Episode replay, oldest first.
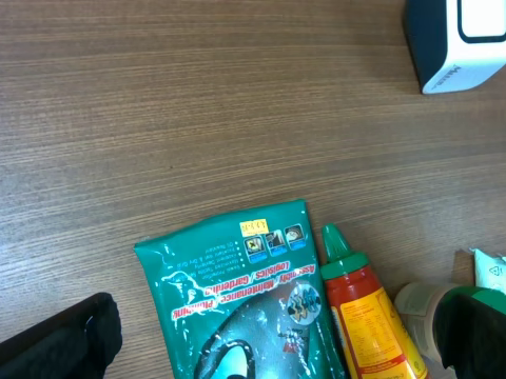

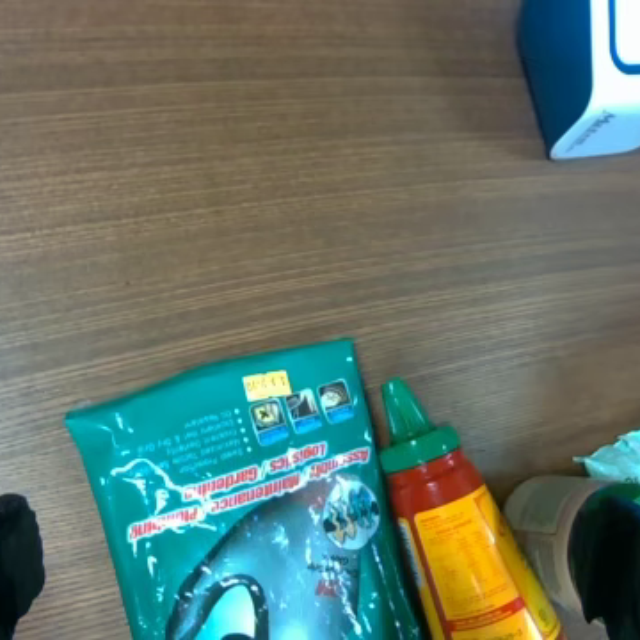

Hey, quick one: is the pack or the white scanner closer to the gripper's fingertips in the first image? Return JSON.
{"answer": "pack"}
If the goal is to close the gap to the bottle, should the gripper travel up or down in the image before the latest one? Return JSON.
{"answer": "down"}
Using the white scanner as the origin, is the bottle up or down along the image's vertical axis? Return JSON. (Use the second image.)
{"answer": "down"}
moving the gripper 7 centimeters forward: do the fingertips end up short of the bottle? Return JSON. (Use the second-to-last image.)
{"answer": true}
